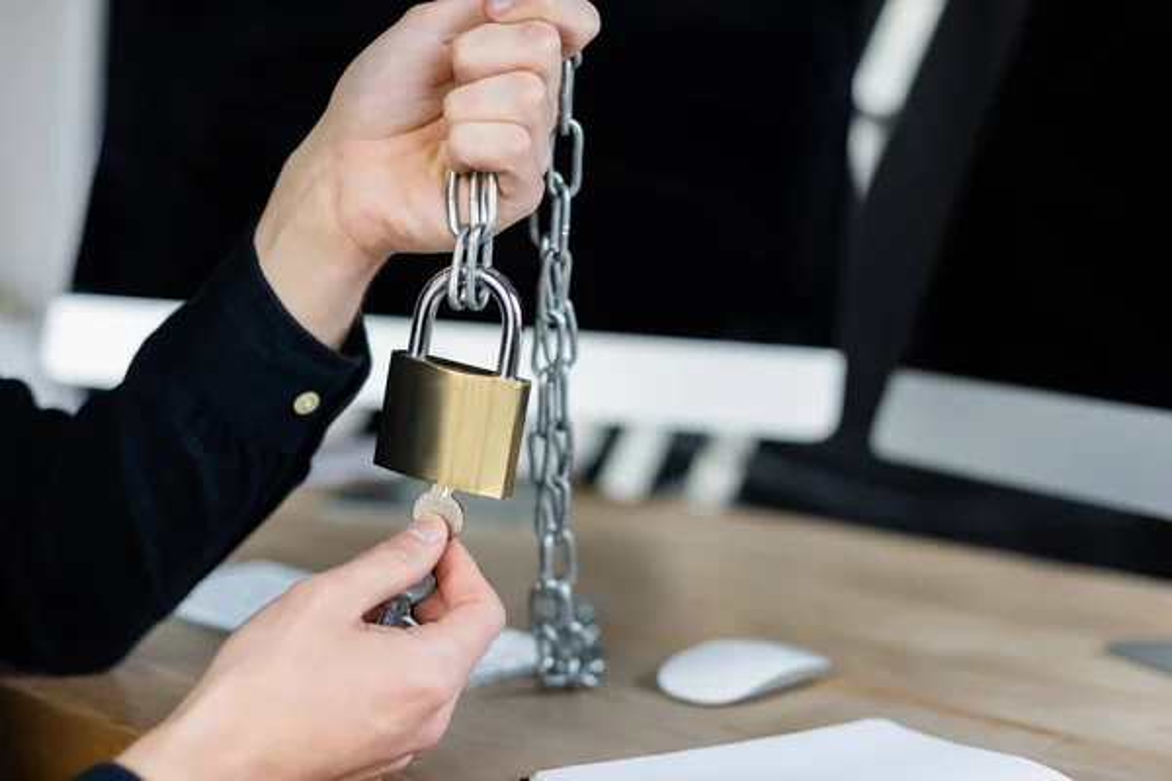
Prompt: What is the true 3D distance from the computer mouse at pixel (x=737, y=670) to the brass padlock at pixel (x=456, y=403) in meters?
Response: 0.29 m.

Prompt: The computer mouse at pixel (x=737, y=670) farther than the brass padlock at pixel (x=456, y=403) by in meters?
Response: 0.21 m.

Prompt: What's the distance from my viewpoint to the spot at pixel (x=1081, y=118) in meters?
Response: 1.40 m.

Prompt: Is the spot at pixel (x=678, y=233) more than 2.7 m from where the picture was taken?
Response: Nope.

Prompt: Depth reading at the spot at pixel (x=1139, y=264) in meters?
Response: 1.34 m.

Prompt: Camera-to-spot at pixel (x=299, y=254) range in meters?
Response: 1.17 m.

